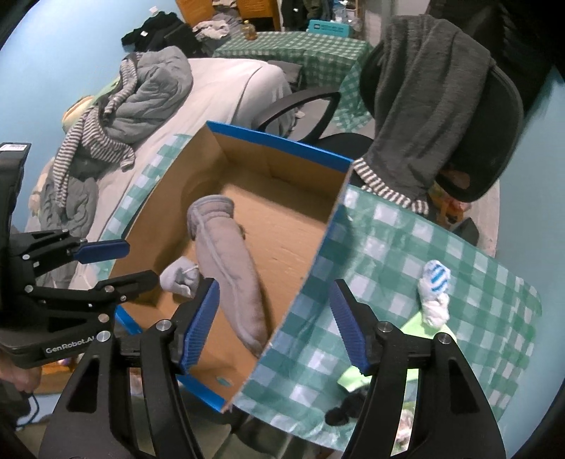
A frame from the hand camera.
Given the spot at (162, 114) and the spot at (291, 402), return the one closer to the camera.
the spot at (291, 402)
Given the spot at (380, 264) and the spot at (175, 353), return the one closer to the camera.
the spot at (175, 353)
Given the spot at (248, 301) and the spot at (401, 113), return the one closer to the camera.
the spot at (248, 301)
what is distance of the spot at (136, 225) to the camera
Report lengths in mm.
258 mm
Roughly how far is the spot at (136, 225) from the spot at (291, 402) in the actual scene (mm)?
332 mm
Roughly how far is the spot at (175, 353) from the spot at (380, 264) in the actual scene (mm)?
290 mm
